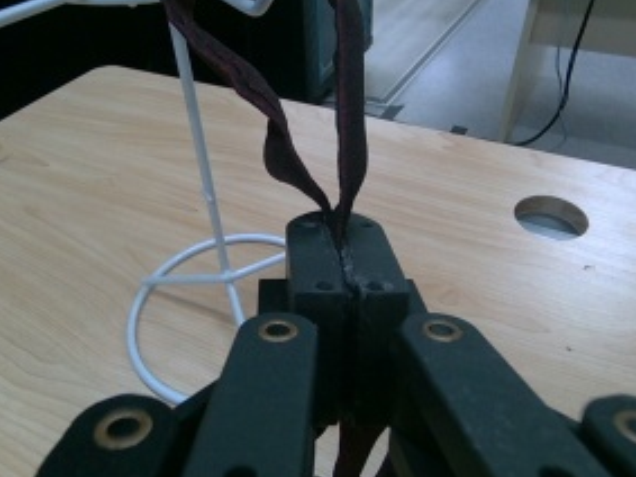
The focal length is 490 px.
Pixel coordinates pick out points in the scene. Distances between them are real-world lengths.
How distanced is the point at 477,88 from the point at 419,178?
65.29 inches

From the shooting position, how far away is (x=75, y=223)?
380 millimetres

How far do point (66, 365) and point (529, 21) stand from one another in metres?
1.378

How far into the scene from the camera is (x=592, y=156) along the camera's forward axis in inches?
59.08

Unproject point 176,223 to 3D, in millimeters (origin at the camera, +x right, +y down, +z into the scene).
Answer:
(-111, -11, 374)

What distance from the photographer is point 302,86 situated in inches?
68.64

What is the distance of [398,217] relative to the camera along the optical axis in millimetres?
369

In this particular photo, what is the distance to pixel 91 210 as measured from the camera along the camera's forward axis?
1.285 ft

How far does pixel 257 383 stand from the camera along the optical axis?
6.1 centimetres

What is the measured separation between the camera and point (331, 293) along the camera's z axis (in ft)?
0.264

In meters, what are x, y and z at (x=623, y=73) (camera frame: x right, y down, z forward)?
(1.132, -0.615, 1.857)

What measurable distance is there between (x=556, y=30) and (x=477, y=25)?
3.891 feet

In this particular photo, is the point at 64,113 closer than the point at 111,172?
No

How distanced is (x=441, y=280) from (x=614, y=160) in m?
1.428

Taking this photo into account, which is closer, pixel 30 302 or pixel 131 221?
pixel 30 302

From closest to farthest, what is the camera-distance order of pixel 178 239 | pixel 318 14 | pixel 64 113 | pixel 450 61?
pixel 178 239
pixel 64 113
pixel 318 14
pixel 450 61

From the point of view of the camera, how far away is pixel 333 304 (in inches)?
3.18
